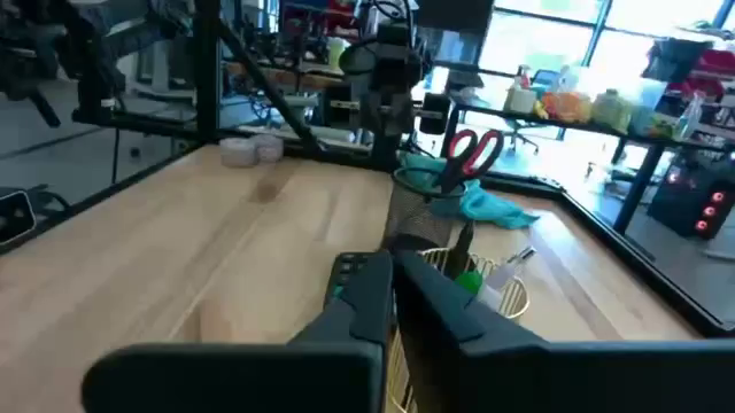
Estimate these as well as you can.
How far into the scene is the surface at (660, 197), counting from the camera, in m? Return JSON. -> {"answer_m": 2.94}
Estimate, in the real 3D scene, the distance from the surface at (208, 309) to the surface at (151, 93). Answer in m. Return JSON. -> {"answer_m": 2.93}
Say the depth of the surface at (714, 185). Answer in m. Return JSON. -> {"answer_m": 2.57}
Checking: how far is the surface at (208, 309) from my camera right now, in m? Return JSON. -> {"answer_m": 0.33}
